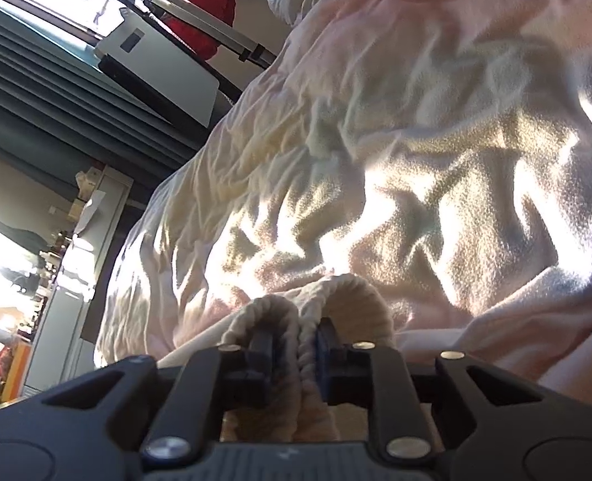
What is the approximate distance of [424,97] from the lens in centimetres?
25.9

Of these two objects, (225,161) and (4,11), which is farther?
(4,11)

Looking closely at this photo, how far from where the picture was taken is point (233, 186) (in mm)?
472

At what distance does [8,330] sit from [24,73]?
3.752 feet

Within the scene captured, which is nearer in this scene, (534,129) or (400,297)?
(534,129)

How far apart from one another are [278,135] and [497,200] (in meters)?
0.277

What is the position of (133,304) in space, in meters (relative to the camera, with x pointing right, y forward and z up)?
(-0.237, 0.564, -0.095)

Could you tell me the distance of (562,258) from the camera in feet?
0.470

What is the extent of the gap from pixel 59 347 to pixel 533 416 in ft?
5.079

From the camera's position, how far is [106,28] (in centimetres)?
151.0

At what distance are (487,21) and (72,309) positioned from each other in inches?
61.74

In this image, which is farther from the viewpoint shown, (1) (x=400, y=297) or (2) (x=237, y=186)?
(2) (x=237, y=186)

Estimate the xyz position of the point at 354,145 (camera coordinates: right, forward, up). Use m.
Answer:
(0.045, 0.310, 0.074)

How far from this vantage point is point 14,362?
3.845 feet

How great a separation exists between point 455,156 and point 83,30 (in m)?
1.896

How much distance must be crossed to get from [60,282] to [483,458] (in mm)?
1649

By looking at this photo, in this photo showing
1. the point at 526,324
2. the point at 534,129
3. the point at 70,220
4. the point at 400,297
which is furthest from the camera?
the point at 70,220

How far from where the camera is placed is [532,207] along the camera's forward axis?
16.4 centimetres

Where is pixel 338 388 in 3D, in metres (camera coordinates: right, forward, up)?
(0.011, 0.096, -0.036)

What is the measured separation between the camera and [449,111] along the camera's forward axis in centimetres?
23.5

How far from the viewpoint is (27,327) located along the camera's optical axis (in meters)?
1.402

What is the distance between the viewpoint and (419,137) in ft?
0.809

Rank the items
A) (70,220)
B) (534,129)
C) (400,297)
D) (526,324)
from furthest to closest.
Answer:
(70,220) → (400,297) → (534,129) → (526,324)
